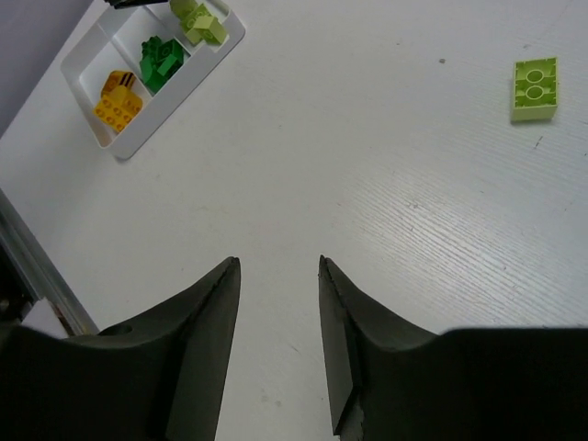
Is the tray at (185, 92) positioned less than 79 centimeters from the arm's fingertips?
Yes.
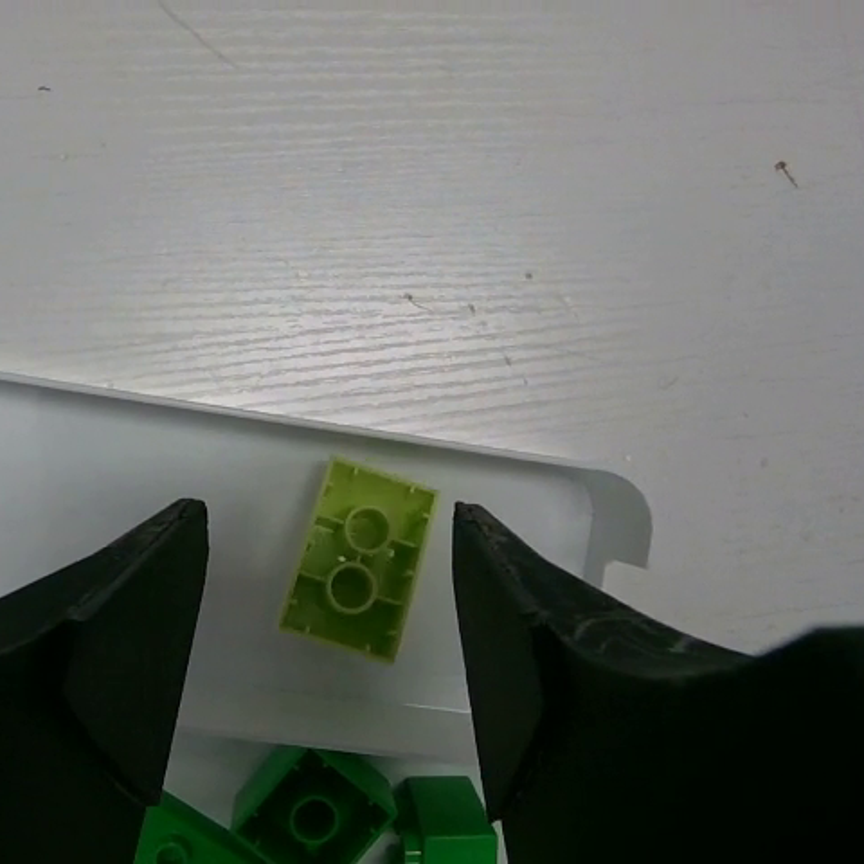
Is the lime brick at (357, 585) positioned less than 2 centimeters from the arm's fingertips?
No.
